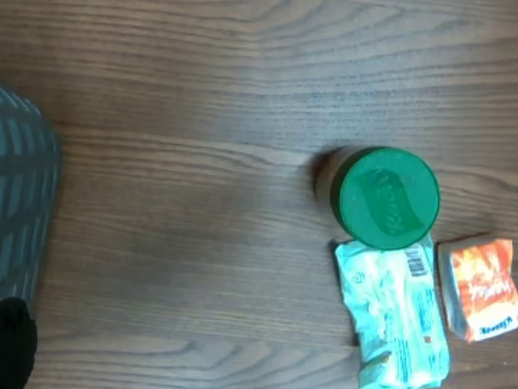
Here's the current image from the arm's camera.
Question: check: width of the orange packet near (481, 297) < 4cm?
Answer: No.

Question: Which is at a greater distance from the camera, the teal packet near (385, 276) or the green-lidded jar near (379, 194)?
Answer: The teal packet.

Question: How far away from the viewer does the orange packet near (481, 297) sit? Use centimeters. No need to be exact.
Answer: 36cm.

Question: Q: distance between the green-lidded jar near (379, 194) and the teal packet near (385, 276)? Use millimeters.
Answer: 95mm.

